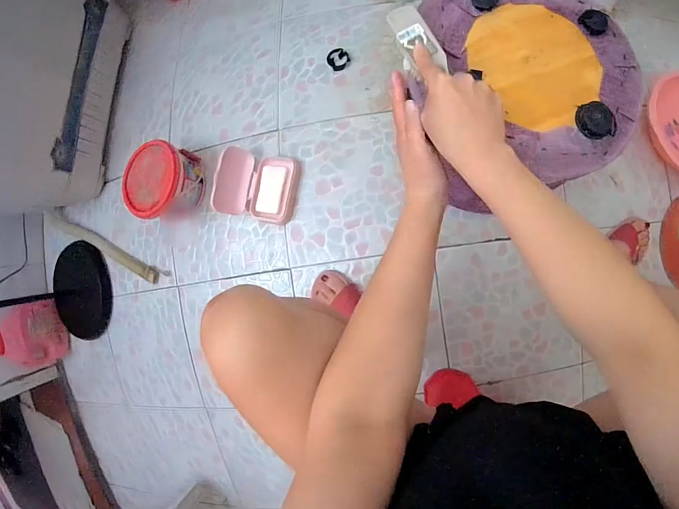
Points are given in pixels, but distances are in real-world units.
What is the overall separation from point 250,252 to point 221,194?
5.51 inches

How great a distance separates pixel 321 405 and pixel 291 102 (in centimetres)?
65.8

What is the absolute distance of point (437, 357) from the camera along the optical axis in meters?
0.72

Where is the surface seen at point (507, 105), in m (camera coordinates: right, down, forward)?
(0.184, -0.177, 0.381)

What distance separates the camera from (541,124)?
0.37 m

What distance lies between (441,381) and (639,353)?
0.52 m

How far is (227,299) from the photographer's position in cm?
34.1

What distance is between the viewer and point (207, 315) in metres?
0.33

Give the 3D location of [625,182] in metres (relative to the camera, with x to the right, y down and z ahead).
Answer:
(0.610, -0.168, 0.639)

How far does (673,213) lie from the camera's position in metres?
0.59

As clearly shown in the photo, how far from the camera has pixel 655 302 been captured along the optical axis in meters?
0.21

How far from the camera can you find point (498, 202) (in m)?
0.30

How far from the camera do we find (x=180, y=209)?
31.10 inches

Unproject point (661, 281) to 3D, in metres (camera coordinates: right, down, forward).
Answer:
(0.717, 0.060, 0.622)

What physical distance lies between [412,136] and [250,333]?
24.8cm

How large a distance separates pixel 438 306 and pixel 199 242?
53.2 cm

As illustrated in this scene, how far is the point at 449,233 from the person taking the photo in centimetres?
68.6
